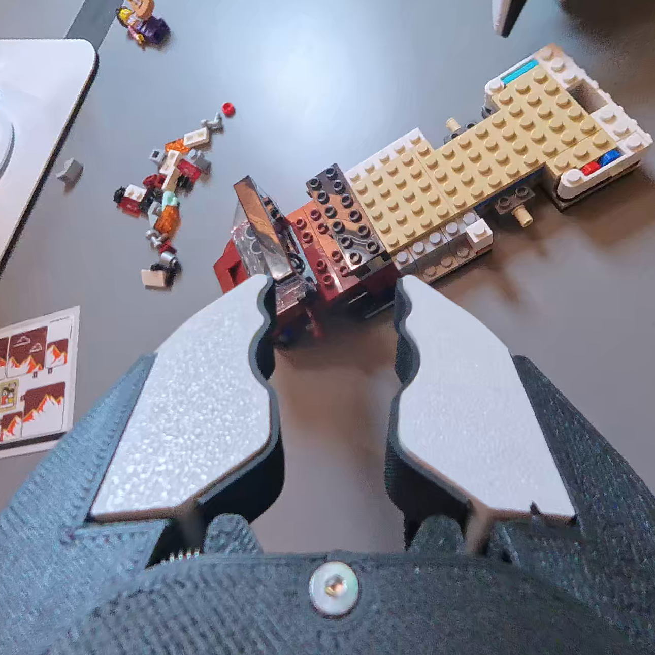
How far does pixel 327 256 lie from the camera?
17.8cm

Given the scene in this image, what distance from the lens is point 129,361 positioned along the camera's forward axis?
0.781 feet

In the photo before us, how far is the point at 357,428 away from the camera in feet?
0.609

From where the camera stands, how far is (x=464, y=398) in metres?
0.082

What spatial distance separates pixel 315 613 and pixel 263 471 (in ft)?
0.085

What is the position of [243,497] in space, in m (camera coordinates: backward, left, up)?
(-0.071, 0.014, -0.029)

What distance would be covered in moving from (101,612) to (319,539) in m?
0.146

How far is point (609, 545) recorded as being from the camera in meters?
0.059

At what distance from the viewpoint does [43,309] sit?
27.1cm

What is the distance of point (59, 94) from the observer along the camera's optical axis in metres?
0.311

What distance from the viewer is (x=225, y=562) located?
5.4 cm

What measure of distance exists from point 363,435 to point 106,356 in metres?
0.161

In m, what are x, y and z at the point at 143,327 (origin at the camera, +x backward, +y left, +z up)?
(-0.240, 0.106, 0.000)

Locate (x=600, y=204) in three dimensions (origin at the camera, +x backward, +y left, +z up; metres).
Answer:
(-0.169, -0.116, 0.052)

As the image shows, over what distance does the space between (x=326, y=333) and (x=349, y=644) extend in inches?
6.16

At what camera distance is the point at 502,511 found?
63 millimetres
